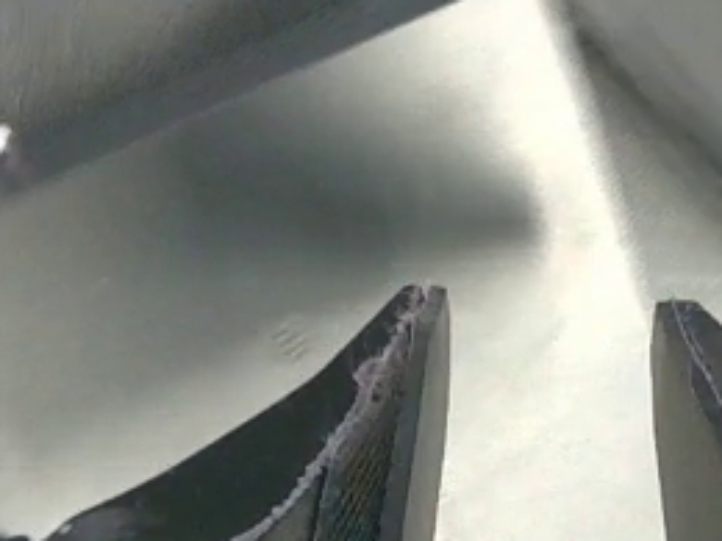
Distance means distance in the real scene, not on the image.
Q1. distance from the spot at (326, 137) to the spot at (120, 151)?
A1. 1.1 inches

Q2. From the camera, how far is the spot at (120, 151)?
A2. 6.3 inches

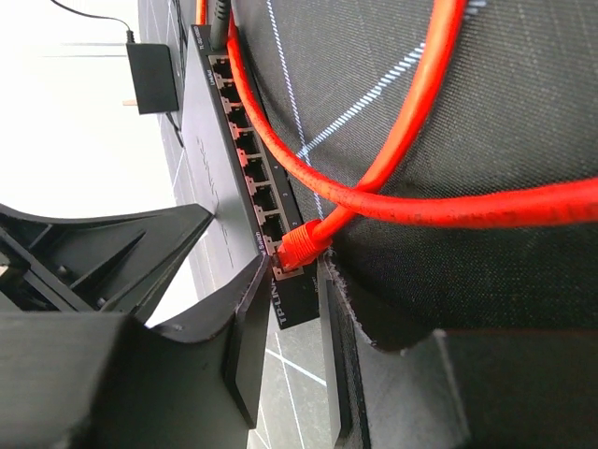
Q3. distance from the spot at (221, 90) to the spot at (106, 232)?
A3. 4.1 inches

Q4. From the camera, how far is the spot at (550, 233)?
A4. 2.7 inches

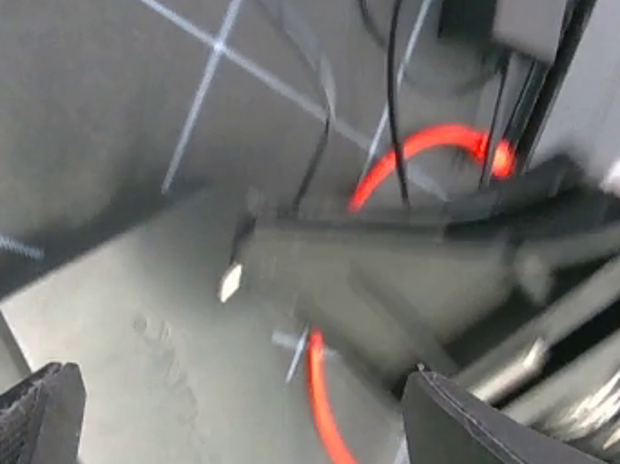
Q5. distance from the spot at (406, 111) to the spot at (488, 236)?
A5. 7.1 inches

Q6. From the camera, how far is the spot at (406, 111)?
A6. 15.2 inches

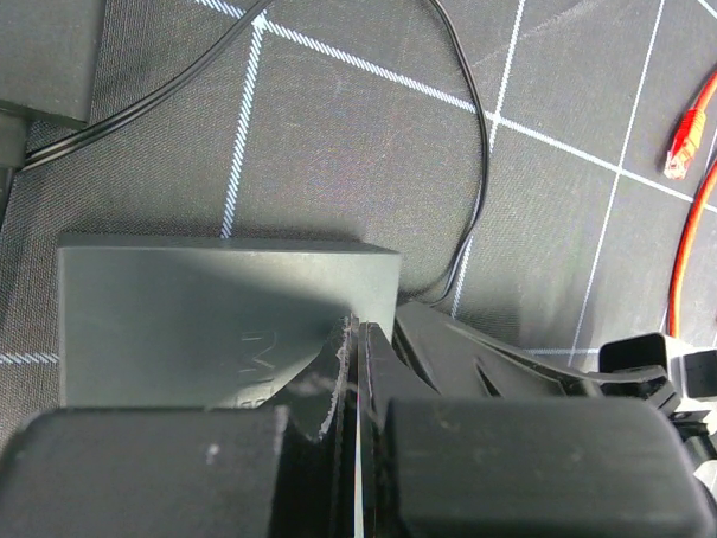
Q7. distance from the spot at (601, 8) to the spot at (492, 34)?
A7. 3.0 inches

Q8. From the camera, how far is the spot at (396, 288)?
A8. 6.2 inches

